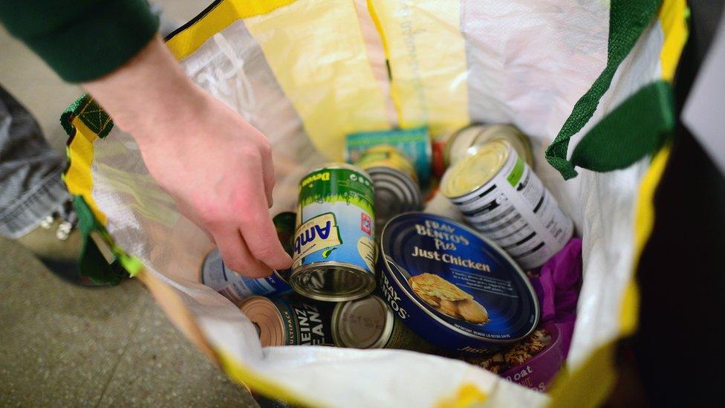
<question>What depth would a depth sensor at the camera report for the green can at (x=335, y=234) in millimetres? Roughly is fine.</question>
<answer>472</answer>
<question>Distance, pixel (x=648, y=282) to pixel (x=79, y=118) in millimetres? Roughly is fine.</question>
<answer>439</answer>
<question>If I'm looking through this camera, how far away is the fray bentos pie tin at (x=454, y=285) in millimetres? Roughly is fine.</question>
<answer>509</answer>
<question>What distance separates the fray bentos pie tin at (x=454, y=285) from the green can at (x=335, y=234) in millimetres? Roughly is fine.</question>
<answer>117</answer>
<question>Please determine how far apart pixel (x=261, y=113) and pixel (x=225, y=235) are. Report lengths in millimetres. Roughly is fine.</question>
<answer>218</answer>
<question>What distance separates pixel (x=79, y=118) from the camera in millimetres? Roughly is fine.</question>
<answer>425</answer>
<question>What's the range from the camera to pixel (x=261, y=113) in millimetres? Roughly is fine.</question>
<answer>598</answer>
